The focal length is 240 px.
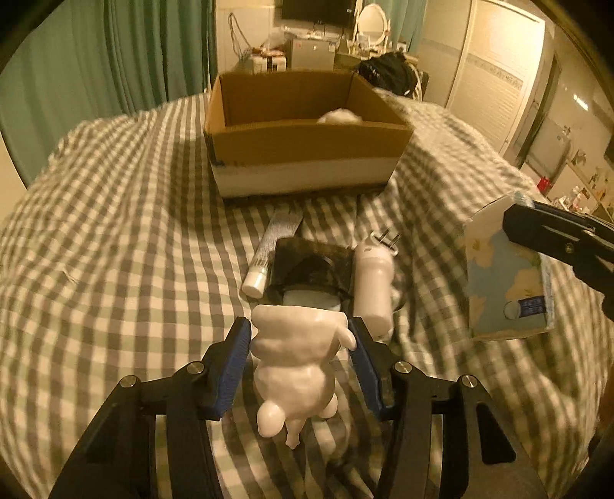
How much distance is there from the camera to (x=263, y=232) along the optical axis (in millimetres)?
249

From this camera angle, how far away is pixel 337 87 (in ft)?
1.001

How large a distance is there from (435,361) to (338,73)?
0.404 meters

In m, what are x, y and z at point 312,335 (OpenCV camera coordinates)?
(0.007, 0.032, 0.102)

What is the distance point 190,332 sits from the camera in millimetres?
144

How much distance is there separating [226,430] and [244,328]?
0.073m

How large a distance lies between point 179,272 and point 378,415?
171 millimetres

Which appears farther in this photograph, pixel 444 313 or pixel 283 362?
pixel 444 313

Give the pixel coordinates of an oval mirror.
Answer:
(370, 20)

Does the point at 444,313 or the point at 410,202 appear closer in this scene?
the point at 444,313

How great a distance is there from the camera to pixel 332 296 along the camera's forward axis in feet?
0.644

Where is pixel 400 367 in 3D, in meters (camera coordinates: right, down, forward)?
(0.038, 0.039, 0.076)

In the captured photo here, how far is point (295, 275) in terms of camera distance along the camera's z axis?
196mm

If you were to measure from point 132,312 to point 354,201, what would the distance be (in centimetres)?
27.1

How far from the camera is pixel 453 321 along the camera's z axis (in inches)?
6.19

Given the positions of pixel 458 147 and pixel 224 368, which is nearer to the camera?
pixel 224 368

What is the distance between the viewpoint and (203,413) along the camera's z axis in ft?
0.198

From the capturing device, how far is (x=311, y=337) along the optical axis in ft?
0.333
